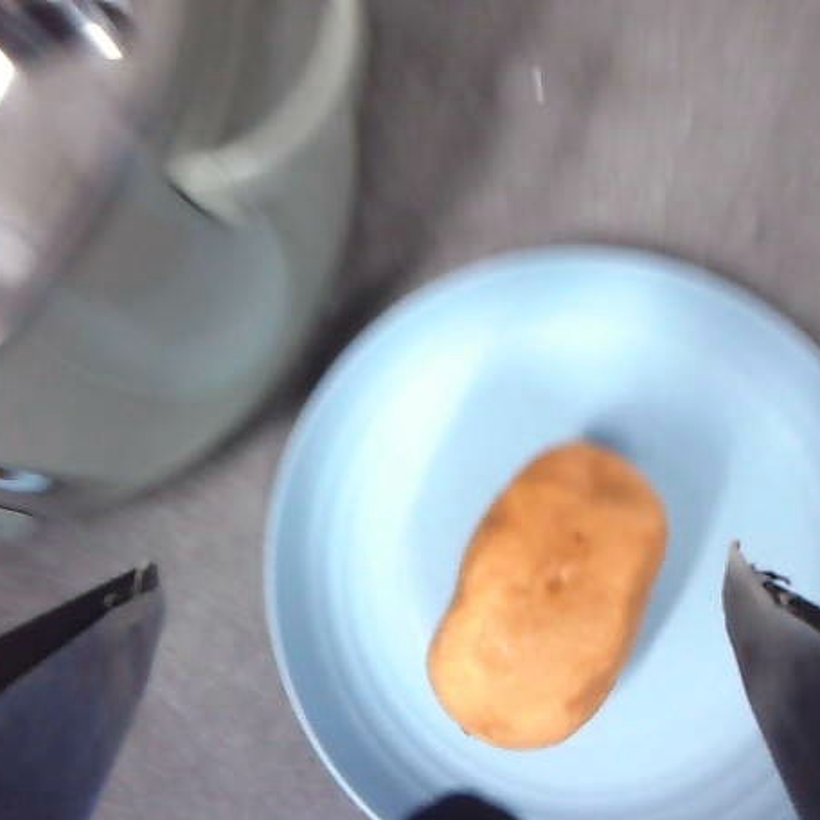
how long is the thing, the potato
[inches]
3.7 inches
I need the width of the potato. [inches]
2.1 inches
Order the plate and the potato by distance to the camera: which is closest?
the potato
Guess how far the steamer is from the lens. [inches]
8.9 inches
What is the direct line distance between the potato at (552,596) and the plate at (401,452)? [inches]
3.4 inches
